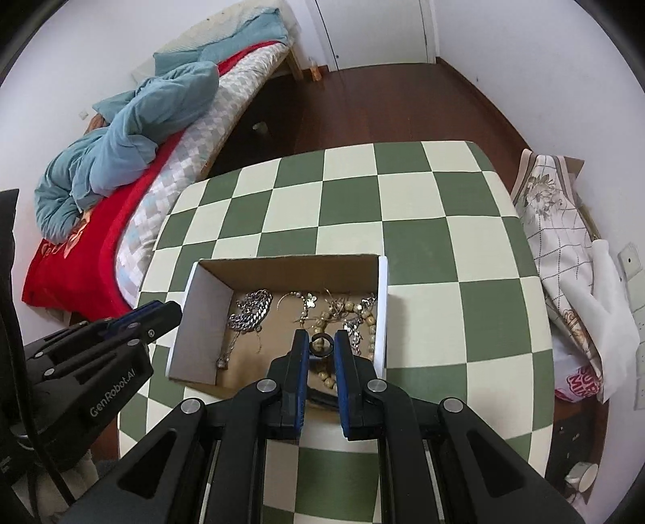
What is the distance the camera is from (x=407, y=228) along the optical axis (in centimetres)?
26.4

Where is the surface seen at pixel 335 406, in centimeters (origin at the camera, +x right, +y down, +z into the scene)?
(1.2, 11.1, 18.9)

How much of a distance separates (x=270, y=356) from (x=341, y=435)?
0.349 feet

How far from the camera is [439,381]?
18.9 cm

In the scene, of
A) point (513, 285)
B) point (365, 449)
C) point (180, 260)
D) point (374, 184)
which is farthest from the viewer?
point (180, 260)

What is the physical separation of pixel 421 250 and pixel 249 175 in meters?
0.30

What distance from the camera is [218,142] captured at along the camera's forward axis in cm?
60.8

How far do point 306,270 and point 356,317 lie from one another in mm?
67

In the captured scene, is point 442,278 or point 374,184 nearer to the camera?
point 442,278

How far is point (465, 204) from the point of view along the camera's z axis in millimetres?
257

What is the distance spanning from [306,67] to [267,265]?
2.21 meters

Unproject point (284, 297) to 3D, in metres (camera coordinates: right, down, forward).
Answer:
(-0.039, 0.025, 0.264)

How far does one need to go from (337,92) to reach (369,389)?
1835 mm

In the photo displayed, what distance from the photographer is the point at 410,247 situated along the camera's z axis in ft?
0.83

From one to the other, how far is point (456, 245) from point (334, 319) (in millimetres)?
153

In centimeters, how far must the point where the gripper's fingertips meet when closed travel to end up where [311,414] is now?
12.2

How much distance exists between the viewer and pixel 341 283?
0.23m

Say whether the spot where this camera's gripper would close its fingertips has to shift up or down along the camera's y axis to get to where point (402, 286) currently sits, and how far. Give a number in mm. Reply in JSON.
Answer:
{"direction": "up", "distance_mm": 24}

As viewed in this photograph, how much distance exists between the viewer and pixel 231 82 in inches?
29.18

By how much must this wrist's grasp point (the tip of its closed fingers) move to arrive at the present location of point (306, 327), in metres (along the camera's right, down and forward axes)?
(-0.015, 0.016, 0.114)

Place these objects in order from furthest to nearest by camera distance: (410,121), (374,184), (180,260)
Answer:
(410,121)
(180,260)
(374,184)

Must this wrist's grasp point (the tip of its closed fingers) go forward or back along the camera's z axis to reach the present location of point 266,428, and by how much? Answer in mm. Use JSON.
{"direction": "back", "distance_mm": 69}

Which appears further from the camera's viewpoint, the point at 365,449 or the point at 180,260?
the point at 180,260

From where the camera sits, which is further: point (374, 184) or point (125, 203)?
point (125, 203)

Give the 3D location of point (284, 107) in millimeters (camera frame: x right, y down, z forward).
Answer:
(-251, -1148, 1428)

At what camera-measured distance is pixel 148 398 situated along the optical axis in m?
0.25

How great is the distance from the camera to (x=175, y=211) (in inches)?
16.18
